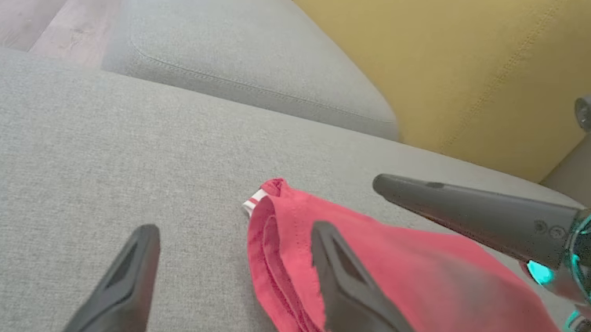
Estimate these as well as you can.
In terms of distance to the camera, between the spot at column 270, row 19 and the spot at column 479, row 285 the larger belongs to the spot at column 270, row 19.
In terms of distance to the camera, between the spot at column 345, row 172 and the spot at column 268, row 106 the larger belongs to the spot at column 268, row 106.
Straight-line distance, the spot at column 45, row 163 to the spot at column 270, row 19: 75 centimetres.
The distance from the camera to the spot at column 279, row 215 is 22 centimetres.
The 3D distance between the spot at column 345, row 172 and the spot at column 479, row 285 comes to 17 centimetres.
